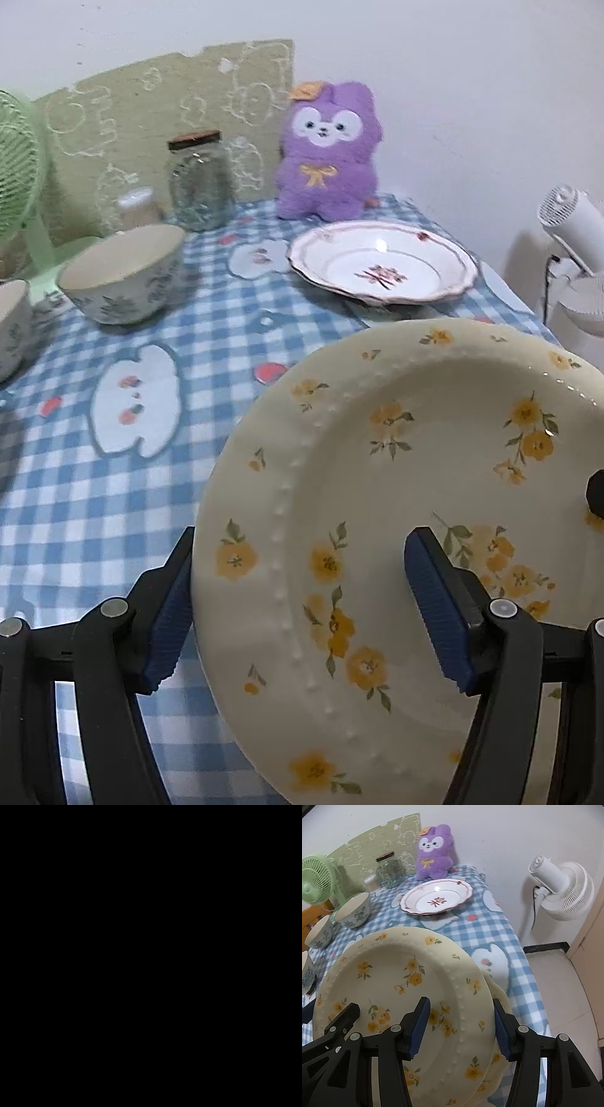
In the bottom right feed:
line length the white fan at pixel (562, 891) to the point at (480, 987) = 557 mm
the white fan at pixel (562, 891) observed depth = 385 mm
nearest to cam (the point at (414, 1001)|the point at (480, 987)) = The point at (480, 987)
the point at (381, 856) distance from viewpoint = 380 mm
